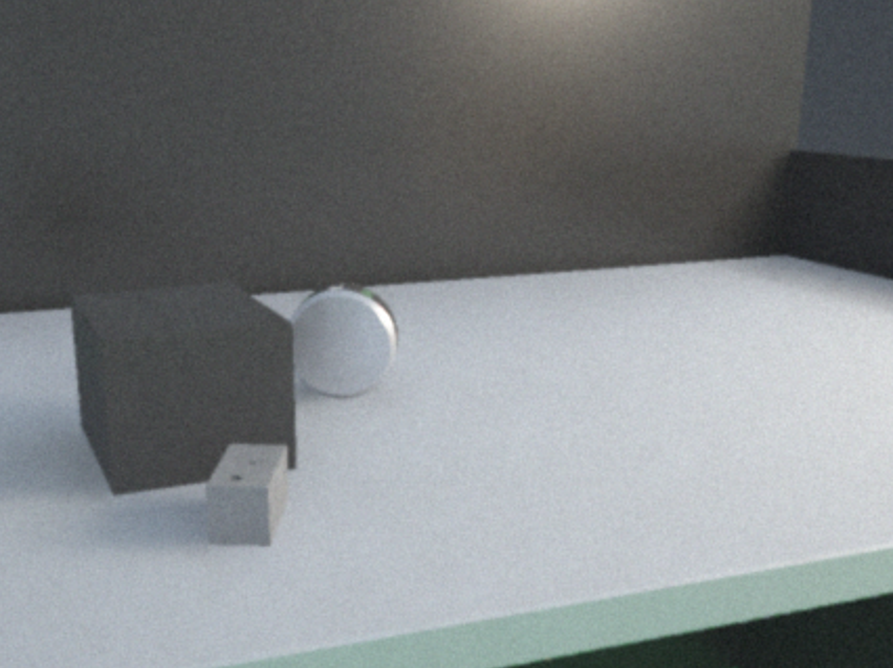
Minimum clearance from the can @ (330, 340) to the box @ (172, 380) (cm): 4 centimeters
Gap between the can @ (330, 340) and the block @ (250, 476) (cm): 20 centimeters
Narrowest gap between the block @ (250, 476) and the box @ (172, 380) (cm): 3 centimeters
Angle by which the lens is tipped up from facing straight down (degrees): 77 deg
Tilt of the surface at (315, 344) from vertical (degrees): 0 deg
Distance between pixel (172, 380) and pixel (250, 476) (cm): 10 centimeters
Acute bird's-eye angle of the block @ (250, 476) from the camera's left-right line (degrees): 90 deg
